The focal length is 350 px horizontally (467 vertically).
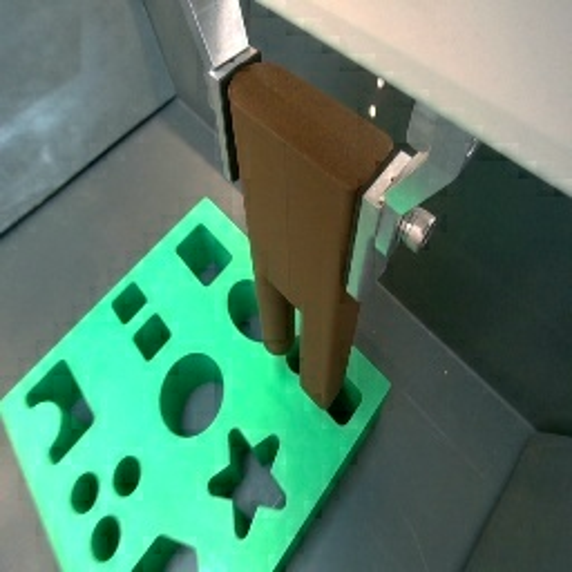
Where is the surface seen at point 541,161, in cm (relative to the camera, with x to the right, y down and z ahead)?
(4.7, -1.7, 6.3)

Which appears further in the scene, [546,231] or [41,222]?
[41,222]

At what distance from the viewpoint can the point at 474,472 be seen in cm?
28.2

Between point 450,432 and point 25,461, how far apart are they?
34.5 centimetres

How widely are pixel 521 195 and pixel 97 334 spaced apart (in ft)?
1.102

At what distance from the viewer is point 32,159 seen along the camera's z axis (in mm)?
448

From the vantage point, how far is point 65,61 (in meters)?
0.462

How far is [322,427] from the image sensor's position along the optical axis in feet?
0.850

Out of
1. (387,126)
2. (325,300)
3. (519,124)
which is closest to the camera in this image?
(519,124)

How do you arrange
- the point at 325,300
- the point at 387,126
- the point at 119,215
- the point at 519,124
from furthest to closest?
the point at 119,215 → the point at 387,126 → the point at 325,300 → the point at 519,124

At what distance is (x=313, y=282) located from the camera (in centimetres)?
15.0

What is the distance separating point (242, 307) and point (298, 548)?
6.45 inches

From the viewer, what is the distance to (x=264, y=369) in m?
0.282

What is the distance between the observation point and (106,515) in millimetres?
247

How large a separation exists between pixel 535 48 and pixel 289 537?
23.6 cm

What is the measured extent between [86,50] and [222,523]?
48.8cm

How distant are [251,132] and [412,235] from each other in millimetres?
63

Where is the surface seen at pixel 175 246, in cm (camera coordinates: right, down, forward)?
(-10.2, -2.9, 34.2)

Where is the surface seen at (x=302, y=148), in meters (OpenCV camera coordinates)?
(0.008, -0.034, 0.113)

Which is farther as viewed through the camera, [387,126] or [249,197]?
[387,126]

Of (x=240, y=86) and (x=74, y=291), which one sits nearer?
(x=240, y=86)

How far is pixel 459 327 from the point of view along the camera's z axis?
0.309m

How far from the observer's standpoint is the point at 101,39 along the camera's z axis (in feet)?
1.574
